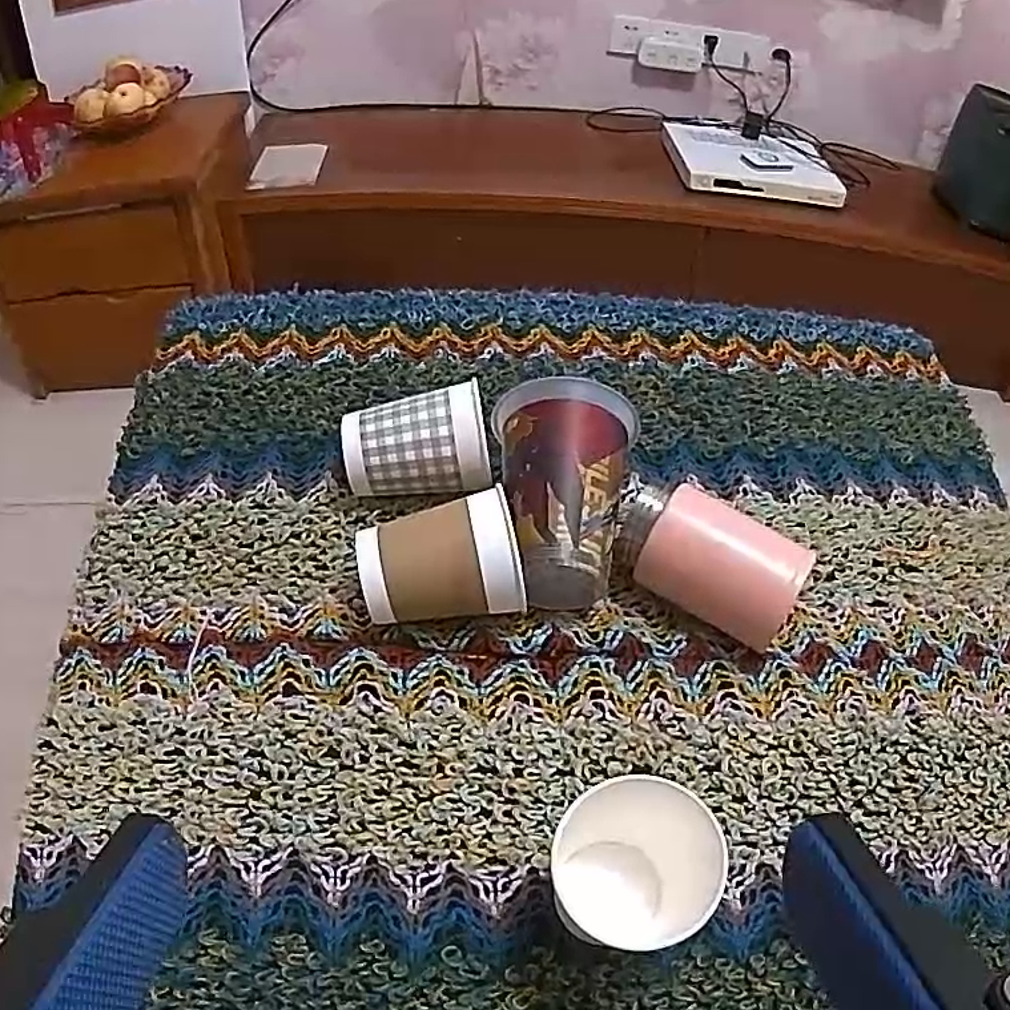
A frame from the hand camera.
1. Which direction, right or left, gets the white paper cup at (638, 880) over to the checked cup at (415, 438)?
Left
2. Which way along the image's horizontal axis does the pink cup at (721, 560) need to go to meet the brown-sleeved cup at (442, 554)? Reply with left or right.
Left
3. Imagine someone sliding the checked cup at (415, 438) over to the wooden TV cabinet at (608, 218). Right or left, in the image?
Right
